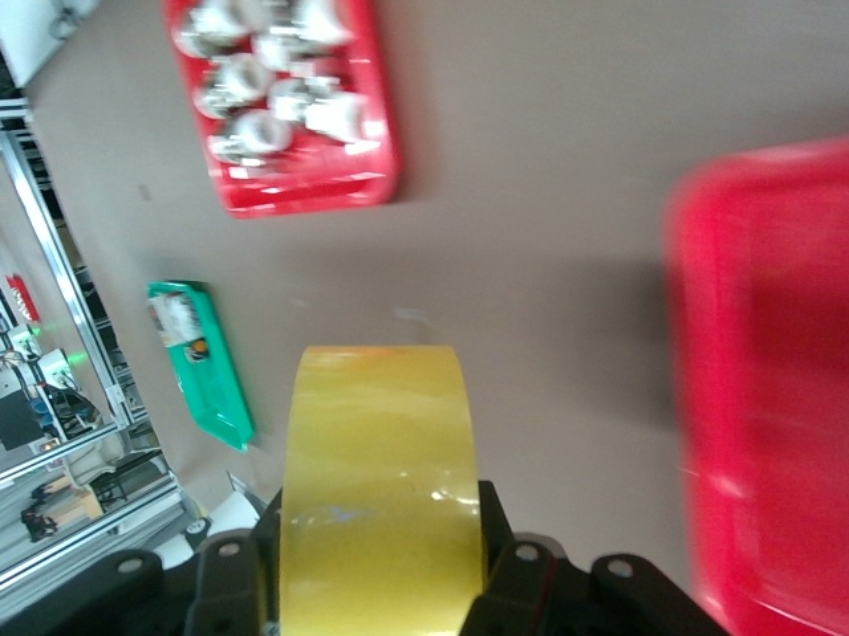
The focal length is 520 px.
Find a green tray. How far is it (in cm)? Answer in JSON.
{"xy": [202, 361], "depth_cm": 96.5}
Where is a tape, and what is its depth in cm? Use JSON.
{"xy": [381, 550], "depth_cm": 11.9}
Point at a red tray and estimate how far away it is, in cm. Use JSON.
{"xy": [759, 245], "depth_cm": 28.2}
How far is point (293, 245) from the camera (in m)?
0.630
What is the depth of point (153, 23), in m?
0.684
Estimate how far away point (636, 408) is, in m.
0.375
